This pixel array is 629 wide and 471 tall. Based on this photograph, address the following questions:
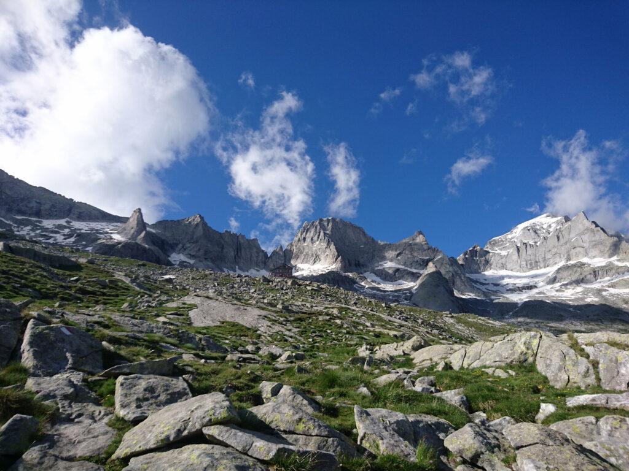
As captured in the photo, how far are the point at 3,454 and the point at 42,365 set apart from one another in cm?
678

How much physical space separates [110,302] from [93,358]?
42.5m

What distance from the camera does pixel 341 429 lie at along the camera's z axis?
1007 cm

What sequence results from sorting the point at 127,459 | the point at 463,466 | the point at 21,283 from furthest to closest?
the point at 21,283 → the point at 463,466 → the point at 127,459

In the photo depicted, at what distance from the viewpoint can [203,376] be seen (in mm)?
15258

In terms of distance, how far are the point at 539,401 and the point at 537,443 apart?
6.27 meters

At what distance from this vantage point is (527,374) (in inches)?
763

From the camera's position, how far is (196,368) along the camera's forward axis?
16203 millimetres

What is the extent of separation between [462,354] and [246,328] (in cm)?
3020

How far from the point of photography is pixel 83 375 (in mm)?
11922

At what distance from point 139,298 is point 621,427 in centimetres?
6377

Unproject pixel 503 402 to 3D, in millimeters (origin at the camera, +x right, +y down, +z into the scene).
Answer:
(8207, 7250, 13680)

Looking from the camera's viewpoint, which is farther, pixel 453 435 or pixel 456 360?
pixel 456 360

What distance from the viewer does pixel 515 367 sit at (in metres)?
20.9

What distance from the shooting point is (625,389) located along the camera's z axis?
14.7m

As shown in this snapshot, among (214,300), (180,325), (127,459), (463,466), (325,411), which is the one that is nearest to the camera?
(127,459)

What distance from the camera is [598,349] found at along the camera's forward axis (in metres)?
17.6

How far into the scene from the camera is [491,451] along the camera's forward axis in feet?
29.6

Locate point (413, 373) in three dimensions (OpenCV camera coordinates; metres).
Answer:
(6.69, 9.34, 21.30)

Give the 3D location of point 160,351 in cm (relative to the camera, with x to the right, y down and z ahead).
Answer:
(-1027, 773, 2108)

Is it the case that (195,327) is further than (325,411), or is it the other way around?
(195,327)

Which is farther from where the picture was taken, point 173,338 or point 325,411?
point 173,338

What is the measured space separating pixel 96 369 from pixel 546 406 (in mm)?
18353
